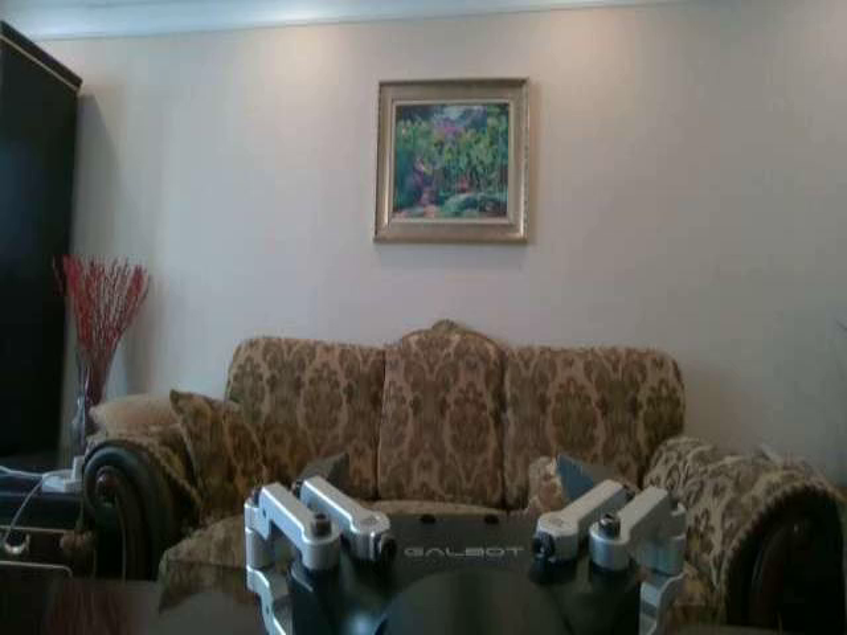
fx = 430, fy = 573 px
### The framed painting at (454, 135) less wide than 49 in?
yes

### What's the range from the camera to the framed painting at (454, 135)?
around 2.274 m

